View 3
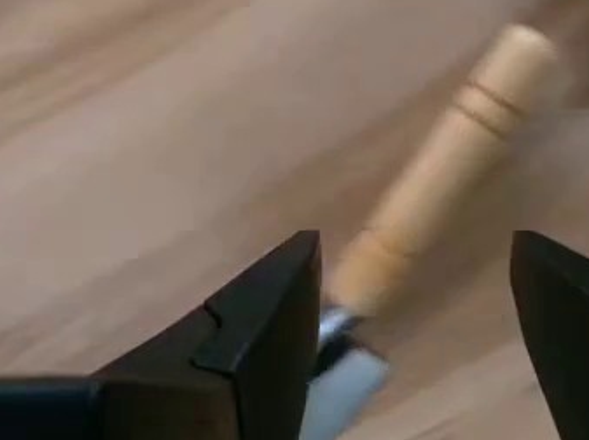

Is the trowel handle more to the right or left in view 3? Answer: right
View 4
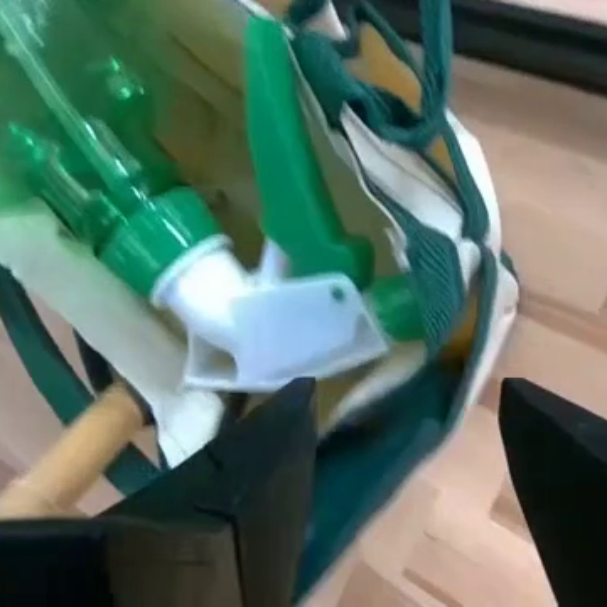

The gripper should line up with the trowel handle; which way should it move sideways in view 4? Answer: left
